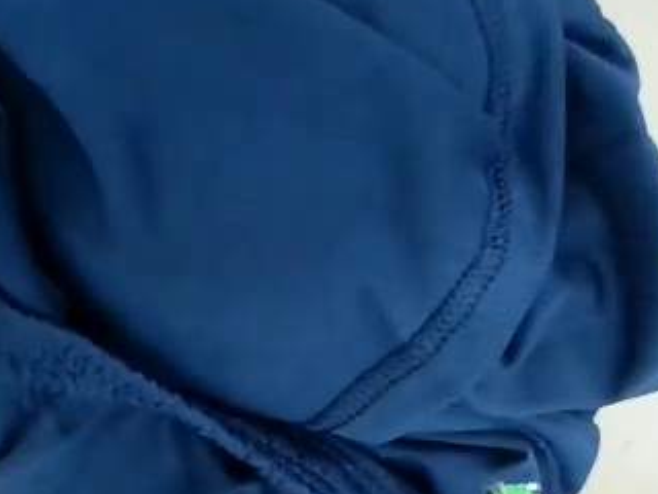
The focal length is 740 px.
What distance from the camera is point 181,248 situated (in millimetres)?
134

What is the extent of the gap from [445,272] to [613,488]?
6.57 inches

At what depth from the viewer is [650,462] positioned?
26.6 cm

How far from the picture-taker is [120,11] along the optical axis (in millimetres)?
120

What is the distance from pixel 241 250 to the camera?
137mm

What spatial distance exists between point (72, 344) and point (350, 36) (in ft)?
0.256

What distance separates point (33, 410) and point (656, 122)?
0.192 metres

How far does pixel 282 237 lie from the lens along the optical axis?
0.456 feet

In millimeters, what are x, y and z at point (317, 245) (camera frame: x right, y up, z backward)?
(-2, 0, -142)

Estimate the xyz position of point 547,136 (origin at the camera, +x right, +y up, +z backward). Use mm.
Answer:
(46, 24, -154)

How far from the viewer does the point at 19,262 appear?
0.128m

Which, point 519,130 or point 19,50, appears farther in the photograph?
point 519,130

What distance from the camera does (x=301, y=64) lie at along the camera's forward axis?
0.428ft

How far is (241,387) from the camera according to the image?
15.9 cm

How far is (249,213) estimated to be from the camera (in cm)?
13.5

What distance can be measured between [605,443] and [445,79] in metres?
0.171

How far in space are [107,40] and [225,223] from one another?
3.9 cm

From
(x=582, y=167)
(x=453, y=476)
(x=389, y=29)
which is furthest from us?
(x=453, y=476)

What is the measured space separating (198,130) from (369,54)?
3.4 cm

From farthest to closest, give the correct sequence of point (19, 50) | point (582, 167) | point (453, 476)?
point (453, 476), point (582, 167), point (19, 50)

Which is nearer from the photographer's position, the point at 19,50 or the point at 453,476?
the point at 19,50

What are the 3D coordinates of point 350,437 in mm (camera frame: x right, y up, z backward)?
(5, -46, -178)
